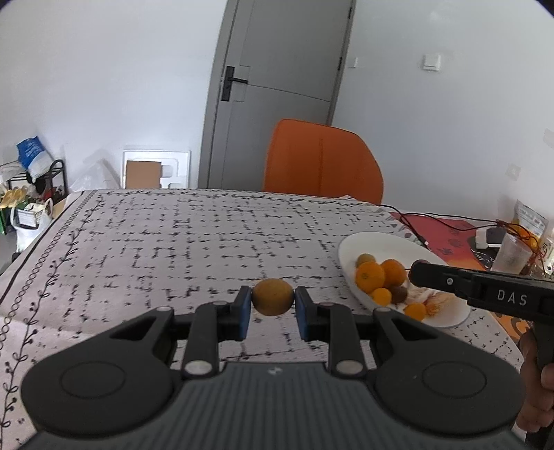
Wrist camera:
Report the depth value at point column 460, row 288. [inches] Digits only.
5.1
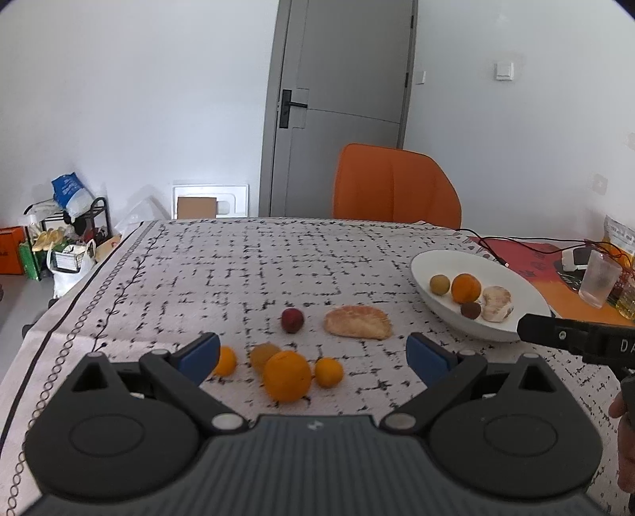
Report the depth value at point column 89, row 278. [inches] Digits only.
12.6
